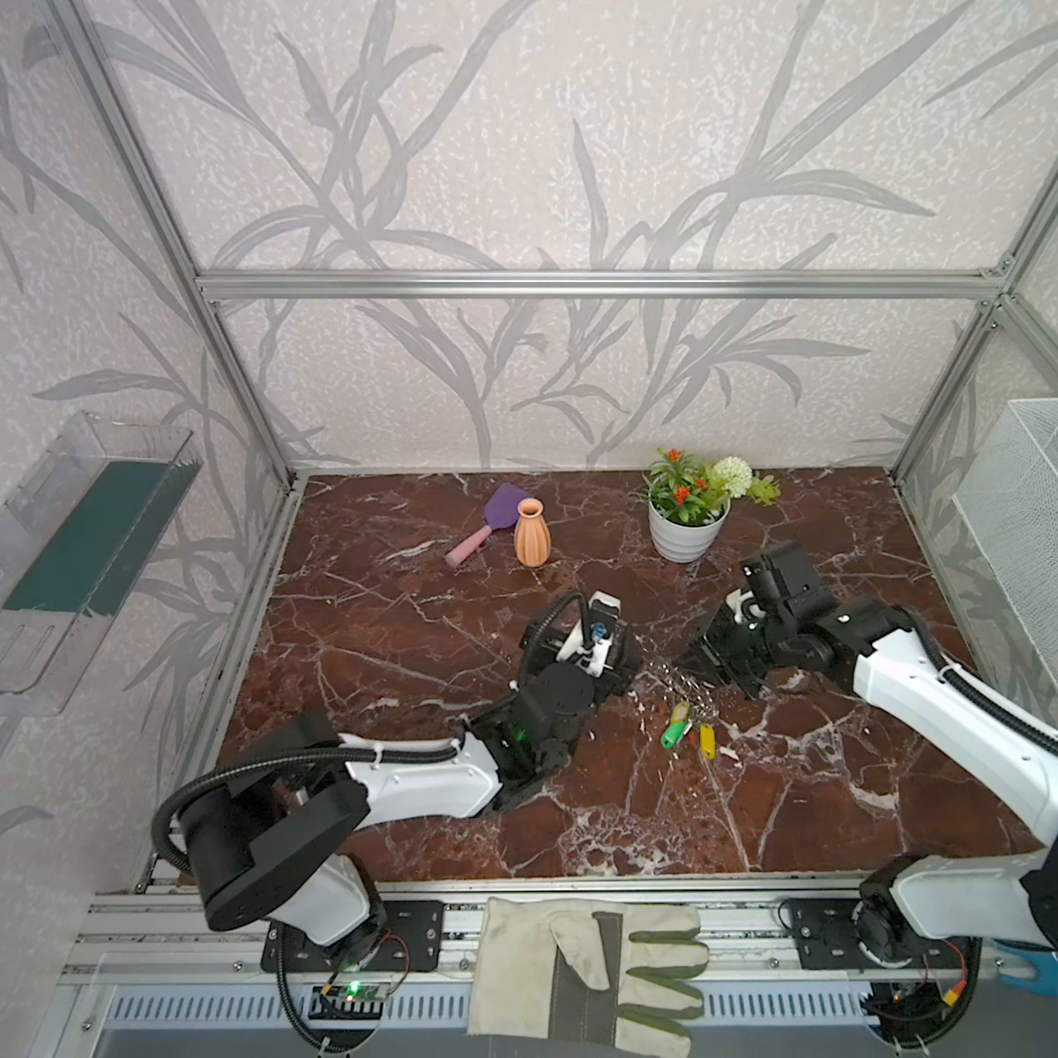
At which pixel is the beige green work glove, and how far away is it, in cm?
(560, 971), 72.2 cm
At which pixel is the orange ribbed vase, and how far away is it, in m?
(532, 541), 1.034 m
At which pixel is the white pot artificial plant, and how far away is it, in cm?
(689, 501), 99.3 cm
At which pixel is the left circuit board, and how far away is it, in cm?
(353, 995), 71.5 cm
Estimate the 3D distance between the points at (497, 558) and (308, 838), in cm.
69.5
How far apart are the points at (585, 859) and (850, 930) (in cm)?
31.3
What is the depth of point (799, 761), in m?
0.887
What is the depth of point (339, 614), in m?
1.040
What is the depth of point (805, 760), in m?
0.887
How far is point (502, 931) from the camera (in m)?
0.748
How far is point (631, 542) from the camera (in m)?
1.131
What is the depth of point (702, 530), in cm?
102.7
